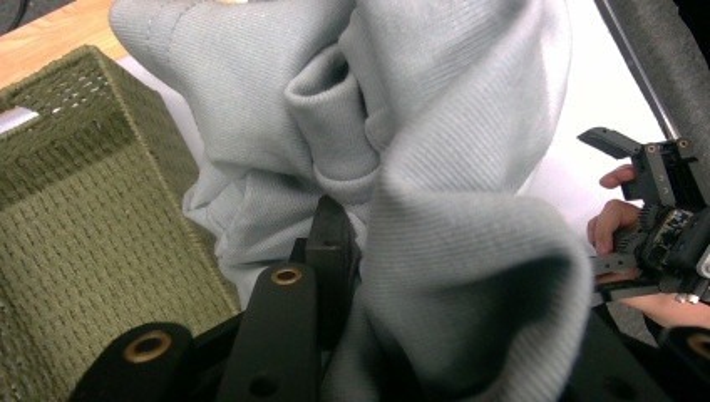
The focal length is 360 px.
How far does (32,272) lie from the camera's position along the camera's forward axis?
0.413 meters

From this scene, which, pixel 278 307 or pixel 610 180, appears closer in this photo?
pixel 278 307

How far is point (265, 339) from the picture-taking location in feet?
0.196

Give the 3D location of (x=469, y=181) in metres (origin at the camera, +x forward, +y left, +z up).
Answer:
(0.068, -0.021, 0.004)

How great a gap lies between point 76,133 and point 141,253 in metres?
0.158

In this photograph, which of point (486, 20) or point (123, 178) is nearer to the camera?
point (486, 20)

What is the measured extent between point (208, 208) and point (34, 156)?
1.327 ft

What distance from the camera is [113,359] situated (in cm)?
5.6

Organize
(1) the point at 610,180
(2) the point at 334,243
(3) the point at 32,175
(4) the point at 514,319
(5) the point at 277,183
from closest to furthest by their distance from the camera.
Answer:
(4) the point at 514,319 → (2) the point at 334,243 → (5) the point at 277,183 → (1) the point at 610,180 → (3) the point at 32,175

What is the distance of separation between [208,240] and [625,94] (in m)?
0.540

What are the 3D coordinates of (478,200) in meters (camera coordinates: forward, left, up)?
(0.062, -0.021, 0.000)

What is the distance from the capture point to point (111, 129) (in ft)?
1.388

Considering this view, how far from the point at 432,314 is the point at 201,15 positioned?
0.313 feet

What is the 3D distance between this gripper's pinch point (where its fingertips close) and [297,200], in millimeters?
34

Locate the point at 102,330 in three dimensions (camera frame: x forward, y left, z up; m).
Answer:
(0.420, 0.294, -0.151)

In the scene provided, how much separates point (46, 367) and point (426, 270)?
52.4 cm

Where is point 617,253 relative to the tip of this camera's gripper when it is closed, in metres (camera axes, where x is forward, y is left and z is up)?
(0.168, -0.195, -0.034)

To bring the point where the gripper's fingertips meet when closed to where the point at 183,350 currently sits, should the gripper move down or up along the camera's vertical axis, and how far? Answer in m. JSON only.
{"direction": "down", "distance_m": 0.017}

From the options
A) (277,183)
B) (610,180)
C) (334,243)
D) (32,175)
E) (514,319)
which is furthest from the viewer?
(32,175)

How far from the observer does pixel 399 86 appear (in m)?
0.081

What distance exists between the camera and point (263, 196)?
0.411ft

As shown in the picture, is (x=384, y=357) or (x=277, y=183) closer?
(x=384, y=357)

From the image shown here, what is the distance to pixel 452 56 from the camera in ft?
0.252

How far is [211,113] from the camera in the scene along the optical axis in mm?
105

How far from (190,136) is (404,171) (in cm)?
42.8

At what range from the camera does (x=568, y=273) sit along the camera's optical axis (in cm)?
5.7

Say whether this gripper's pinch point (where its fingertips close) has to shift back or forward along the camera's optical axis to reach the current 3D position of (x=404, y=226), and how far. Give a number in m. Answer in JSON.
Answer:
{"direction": "back", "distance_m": 0.047}
